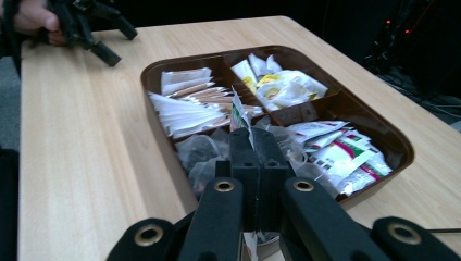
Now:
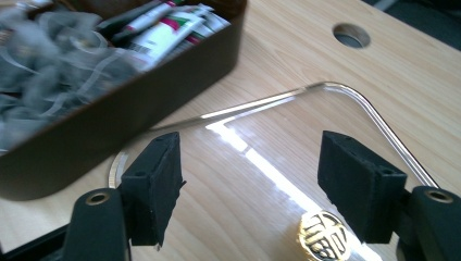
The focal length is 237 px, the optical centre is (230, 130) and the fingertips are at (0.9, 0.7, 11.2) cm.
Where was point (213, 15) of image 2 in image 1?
[372, 146]
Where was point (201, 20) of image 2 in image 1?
[373, 154]
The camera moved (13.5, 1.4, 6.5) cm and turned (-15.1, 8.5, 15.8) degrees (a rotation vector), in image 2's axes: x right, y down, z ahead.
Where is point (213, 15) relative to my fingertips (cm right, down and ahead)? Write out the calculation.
In image 1: (372, 146)
Lens distortion: small
Without the rotation = (372, 146) rotated by (15.1, -8.5, -15.8) degrees = (323, 51)
Parallax in x = 323 - 213 = 110 px
Pixels from centre = 323 - 230 = 93 px
Depth = (focal length · move right - pixels from centre · move ahead) / parallax = (237 · 13.5 - 93 · 6.5) / 110 = (3199.5 - 604.5) / 110 = 2595 / 110 = 23.6 cm
Right of the camera = (x - centre x) · depth / focal length = (213 - 230) · 23.6 / 237 = -1.7 cm
Down from the camera = (y - centre y) · depth / focal length = (15 - 130) · 23.6 / 237 = -11.5 cm
From the fingertips = (right, down, depth) - fingertips = (-1.7, -11.5, 23.6) - (0.9, 0.7, 11.2) = (-2.6, -12.2, 12.4) cm
Would closing now pinch that exact spot? no
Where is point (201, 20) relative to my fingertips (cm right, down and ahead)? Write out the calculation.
In image 1: (373, 154)
Lens distortion: small
Without the rotation = (373, 154) rotated by (15.1, -8.5, -15.8) degrees = (325, 59)
Parallax in x = 325 - 201 = 124 px
Pixels from centre = 325 - 230 = 95 px
Depth = (focal length · move right - pixels from centre · move ahead) / parallax = (237 · 13.5 - 95 · 6.5) / 124 = (3199.5 - 617.5) / 124 = 2582 / 124 = 20.8 cm
Right of the camera = (x - centre x) · depth / focal length = (201 - 230) · 20.8 / 237 = -2.5 cm
Down from the camera = (y - centre y) · depth / focal length = (20 - 130) · 20.8 / 237 = -9.7 cm
From the fingertips = (right, down, depth) - fingertips = (-2.5, -9.7, 20.8) - (0.9, 0.7, 11.2) = (-3.4, -10.4, 9.6) cm
Would closing now pinch that exact spot? no
